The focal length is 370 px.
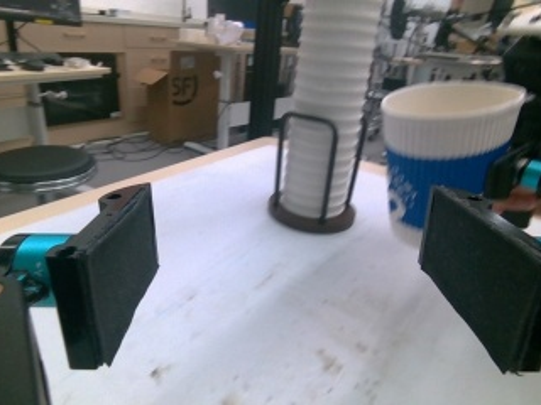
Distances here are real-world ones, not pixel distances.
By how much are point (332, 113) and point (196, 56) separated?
2481mm

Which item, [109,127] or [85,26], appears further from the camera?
[109,127]

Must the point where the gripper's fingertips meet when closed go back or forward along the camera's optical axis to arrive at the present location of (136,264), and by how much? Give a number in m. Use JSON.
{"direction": "back", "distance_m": 0.028}

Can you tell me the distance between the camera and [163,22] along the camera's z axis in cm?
277.7

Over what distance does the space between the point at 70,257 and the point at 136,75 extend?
3058mm

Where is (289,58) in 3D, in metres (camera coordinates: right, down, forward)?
(0.148, -1.126, 2.860)

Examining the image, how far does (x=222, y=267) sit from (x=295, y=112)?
0.597 ft

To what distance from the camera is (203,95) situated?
2.737m

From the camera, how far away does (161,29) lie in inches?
110.41

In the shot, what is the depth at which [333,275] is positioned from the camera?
350mm

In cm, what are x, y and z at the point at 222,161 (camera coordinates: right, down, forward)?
(-8.2, -6.9, 61.4)

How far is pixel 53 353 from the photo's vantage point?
239mm

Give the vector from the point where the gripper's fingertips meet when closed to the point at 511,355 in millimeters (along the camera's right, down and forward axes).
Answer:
(40, 21, -44)

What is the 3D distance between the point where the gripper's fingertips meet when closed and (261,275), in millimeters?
233

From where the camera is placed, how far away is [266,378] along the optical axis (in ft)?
0.782

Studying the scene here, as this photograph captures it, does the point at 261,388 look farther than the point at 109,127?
No

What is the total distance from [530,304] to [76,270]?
0.261 feet

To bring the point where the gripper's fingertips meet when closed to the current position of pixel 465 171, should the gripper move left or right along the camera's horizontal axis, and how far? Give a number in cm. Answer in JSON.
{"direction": "right", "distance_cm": 10.4}

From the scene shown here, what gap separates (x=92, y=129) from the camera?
2.648 metres

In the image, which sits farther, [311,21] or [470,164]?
[311,21]

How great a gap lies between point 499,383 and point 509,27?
24.3 cm

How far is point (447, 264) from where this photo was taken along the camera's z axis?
94mm

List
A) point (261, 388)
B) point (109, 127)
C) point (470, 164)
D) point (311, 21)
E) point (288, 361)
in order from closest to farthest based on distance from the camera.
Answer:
point (470, 164), point (261, 388), point (288, 361), point (311, 21), point (109, 127)

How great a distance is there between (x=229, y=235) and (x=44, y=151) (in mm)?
1104

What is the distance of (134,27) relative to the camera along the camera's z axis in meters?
2.645

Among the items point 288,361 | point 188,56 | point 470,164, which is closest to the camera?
point 470,164

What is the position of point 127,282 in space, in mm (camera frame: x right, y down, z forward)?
(-32, 18, 81)
